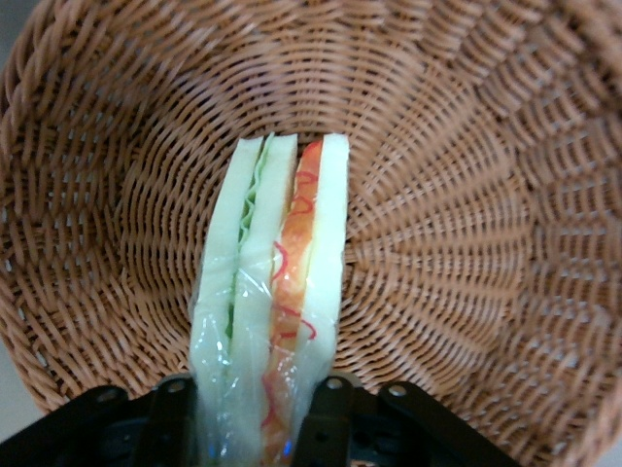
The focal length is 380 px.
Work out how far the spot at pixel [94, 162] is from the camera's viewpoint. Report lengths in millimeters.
Roughly 186 millimeters from the viewpoint.

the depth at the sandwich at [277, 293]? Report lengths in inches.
That's 4.9 inches.

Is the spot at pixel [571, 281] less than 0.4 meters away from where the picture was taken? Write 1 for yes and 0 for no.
1

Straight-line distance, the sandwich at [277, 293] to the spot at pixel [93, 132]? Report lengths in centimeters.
Looks like 12.6 centimeters.

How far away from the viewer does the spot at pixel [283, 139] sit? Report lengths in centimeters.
17.0 centimeters, roughly.

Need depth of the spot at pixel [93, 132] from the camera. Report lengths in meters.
The depth is 0.178 meters.

